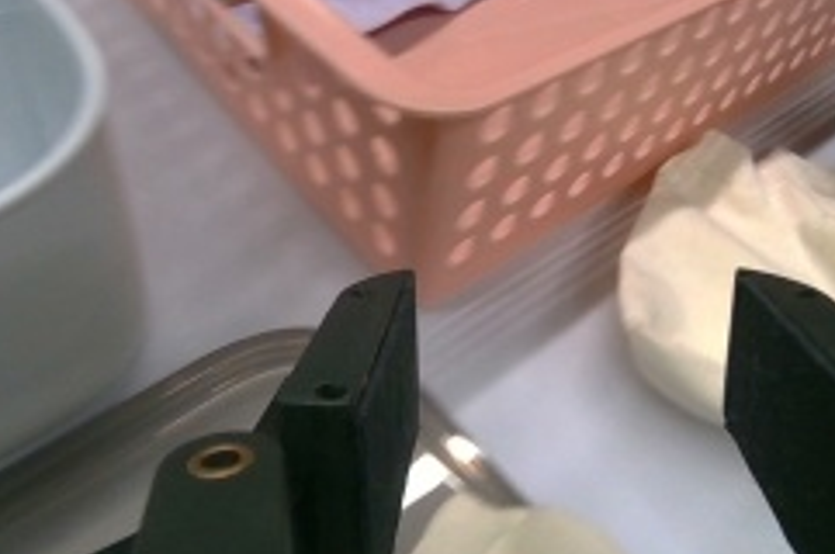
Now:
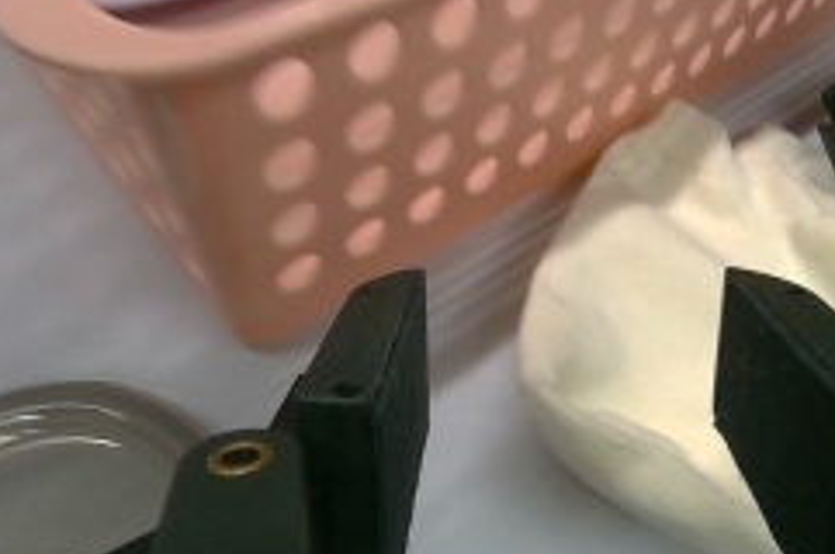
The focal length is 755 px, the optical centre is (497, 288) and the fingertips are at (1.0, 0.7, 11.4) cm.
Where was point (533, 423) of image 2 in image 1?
[628, 357]
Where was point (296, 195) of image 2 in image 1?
[477, 195]
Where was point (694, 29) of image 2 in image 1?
[728, 77]
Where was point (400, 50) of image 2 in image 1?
[558, 98]
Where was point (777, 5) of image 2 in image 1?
[785, 57]
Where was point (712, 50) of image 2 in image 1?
[737, 91]
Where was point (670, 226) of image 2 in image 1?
[712, 224]
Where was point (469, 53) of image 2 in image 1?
[593, 99]
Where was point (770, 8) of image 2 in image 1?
[780, 59]
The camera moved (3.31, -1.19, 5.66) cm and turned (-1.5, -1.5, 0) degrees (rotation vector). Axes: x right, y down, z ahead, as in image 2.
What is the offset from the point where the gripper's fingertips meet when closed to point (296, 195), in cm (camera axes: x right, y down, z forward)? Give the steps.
Match in image 1: (477, 195)
Lens distortion: small
Corrected for the turn = (477, 195) rotated by (1.5, 1.5, 0) degrees = (497, 175)
Shift in x = 497 − 296 = 201 px
Pixels from centre = 497 − 497 = 0 px
Depth = (focal length × move right − pixels from centre × move ahead) ÷ shift = (755 × 3.31 − 0 × 5.66) ÷ 201 = (2499.05 − 0) ÷ 201 = 2499.05 ÷ 201 = 12.4 cm
Right of the camera = (x − centre x) × depth ÷ focal length = (296 − 497) × 12.4 ÷ 755 = -3.3 cm
Down from the camera = (y − centre y) × depth ÷ focal length = (195 − 288) × 12.4 ÷ 755 = -1.5 cm
Offset = (right, down, depth) − fingertips = (-3.3, -1.5, 12.4) − (1.0, 0.7, 11.4) = (-4.3, -2.2, 1.0) cm
Would the fingertips close on that exact spot? no
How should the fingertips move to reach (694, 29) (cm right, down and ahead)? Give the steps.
Match in image 1: (728, 77)
Lens distortion: small
Corrected for the turn = (728, 77) rotated by (1.5, 1.5, 0) degrees = (752, 54)
Shift in x = 752 − 694 = 58 px
Pixels from centre = 752 − 497 = 255 px
Depth = (focal length × move right − pixels from centre × move ahead) ÷ shift = (755 × 3.31 − 255 × 5.66) ÷ 58 = (2499.05 − 1443.3) ÷ 58 = 1055.75 ÷ 58 = 18.2 cm
Right of the camera = (x − centre x) × depth ÷ focal length = (694 − 497) × 18.2 ÷ 755 = 4.7 cm
Down from the camera = (y − centre y) × depth ÷ focal length = (29 − 288) × 18.2 ÷ 755 = -6.2 cm
Offset = (right, down, depth) − fingertips = (4.7, -6.2, 18.2) − (1.0, 0.7, 11.4) = (3.7, -6.9, 6.8) cm
Would the fingertips close on that exact spot? no
